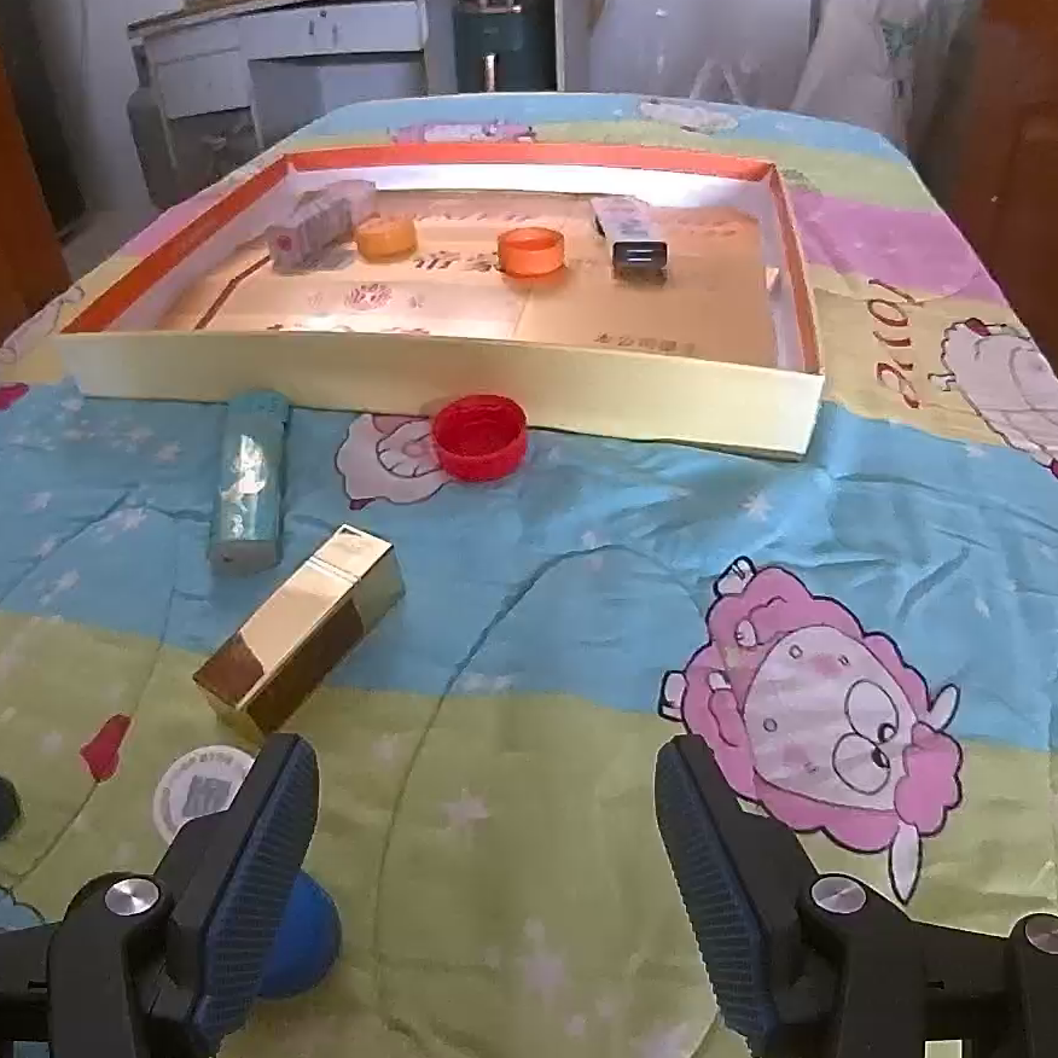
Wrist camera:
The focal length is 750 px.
How wide do my fingers need to spread to hold the small gold box seen at (280, 652) (cm)? Digits only.

2.4

Could you tell me the width of the red cap seen at (482, 429) (cm)? Digits only.

3.0

I'd like the distance from the camera to the small gold box seen at (280, 652). In cm, please. Digits only.

17.1

